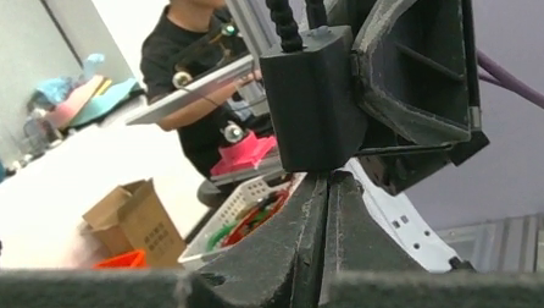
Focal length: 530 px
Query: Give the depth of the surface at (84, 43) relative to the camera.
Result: I'd estimate 3.36 m.
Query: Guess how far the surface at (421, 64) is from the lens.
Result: Depth: 0.19 m.
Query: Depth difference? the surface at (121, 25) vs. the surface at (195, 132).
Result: 1.60 m, approximately.
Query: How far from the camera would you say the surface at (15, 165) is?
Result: I'd say 2.87 m.
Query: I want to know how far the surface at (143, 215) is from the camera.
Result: Close to 2.87 m.
